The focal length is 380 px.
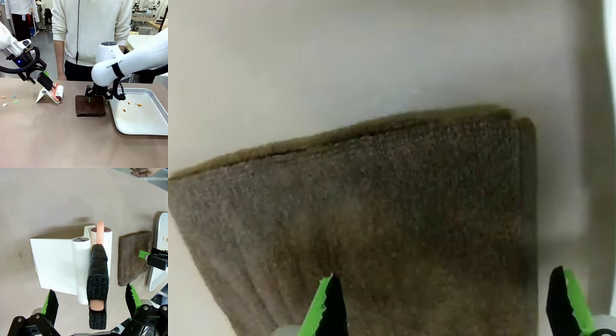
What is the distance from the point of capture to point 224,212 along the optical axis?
0.155 meters

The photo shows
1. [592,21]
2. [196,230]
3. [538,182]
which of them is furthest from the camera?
[196,230]

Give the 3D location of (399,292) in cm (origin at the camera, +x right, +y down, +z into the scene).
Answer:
(0.4, 5.3, 15.6)

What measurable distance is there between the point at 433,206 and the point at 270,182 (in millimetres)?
65

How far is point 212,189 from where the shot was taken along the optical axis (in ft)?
0.499

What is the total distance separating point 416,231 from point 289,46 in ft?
0.287

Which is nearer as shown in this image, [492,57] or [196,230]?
[492,57]

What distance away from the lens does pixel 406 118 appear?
0.140 m

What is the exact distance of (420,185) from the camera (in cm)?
13.9

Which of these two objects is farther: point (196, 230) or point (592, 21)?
point (196, 230)

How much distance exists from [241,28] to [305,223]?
0.277ft

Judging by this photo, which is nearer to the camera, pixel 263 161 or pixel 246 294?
pixel 263 161

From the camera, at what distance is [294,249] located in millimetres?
155

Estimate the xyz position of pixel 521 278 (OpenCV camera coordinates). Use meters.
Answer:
(0.055, 0.046, 0.149)

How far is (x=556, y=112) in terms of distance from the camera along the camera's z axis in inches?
5.18

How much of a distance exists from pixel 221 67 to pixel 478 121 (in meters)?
0.106

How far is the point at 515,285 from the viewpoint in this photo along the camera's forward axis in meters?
0.150

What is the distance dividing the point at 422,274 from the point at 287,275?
6.0 cm

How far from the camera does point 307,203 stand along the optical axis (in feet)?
0.483

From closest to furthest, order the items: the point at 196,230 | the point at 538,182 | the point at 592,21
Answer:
the point at 592,21, the point at 538,182, the point at 196,230

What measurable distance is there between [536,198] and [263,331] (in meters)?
0.147

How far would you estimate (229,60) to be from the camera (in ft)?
0.469

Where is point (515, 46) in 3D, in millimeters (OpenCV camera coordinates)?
(45, -43, 127)
